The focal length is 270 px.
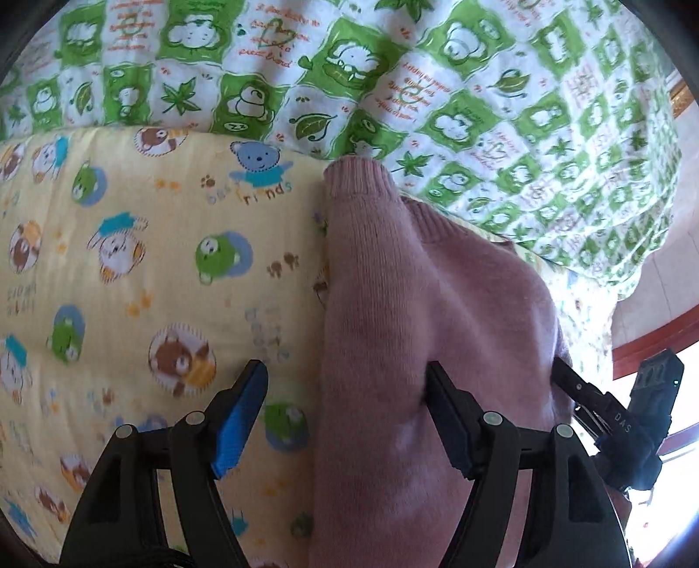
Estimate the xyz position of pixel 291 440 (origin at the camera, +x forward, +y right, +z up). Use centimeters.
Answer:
(11.1, -2.5, -6.9)

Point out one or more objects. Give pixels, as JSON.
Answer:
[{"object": "yellow bear-print bedding", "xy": [109, 350]}, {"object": "blown-out window glare", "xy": [669, 516]}]

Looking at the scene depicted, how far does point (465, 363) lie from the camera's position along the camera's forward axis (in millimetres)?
124

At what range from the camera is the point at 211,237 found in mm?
128

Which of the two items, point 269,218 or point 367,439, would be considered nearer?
point 367,439

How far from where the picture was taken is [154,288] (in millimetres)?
107

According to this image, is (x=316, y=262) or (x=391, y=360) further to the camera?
(x=316, y=262)

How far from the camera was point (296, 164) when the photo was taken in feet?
0.533

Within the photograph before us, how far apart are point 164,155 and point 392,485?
208 mm

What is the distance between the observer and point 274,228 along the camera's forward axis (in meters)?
0.146

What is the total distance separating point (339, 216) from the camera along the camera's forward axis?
5.20 inches

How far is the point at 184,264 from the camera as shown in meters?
0.118

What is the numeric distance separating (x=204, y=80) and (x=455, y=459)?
0.782 ft

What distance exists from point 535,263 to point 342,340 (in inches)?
13.38

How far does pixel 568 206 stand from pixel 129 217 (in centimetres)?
40.7

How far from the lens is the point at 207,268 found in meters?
0.122

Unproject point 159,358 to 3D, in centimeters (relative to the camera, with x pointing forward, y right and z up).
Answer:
(9.8, -8.4, -3.0)

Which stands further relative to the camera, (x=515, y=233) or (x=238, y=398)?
(x=515, y=233)
